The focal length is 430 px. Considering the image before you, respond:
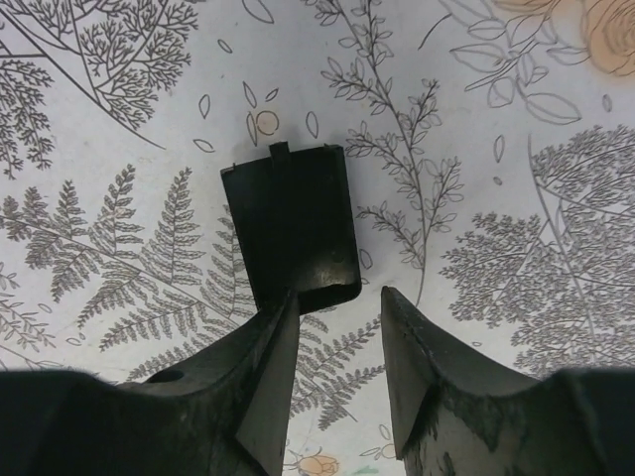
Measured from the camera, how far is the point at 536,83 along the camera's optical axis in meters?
0.13

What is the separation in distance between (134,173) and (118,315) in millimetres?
57

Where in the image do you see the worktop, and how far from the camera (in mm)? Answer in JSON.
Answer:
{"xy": [562, 149], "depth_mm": 141}

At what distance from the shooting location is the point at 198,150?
139 mm

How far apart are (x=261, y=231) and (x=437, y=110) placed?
0.07 m

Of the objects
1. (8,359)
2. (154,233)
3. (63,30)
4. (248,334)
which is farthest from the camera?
(8,359)

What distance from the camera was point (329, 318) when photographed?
0.548 feet

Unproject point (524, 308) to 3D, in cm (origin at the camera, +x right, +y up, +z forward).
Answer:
(8.3, -2.9, 16.8)

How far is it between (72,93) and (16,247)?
0.194 feet

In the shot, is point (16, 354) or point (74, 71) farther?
point (16, 354)

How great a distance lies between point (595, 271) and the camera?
6.34 inches

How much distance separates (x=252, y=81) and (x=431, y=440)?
0.11 m

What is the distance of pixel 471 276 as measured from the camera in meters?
0.16

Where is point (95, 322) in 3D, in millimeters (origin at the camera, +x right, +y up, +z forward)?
(-83, -32, 165)

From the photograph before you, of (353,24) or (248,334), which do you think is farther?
(353,24)

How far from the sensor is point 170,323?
166 millimetres

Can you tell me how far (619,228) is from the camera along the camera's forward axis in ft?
0.50

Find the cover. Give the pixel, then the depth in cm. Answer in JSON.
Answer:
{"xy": [292, 223], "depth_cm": 13.9}

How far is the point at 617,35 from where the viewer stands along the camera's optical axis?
0.413 feet
